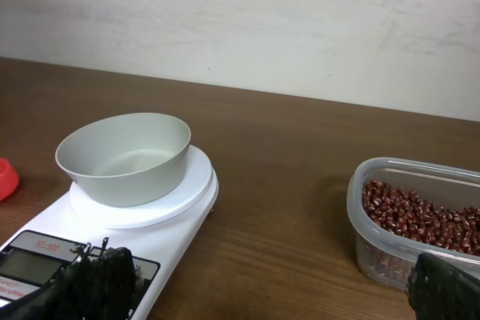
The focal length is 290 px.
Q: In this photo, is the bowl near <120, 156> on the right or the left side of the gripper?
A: left
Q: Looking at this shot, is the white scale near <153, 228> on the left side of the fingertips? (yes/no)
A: yes
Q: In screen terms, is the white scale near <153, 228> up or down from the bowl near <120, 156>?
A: down
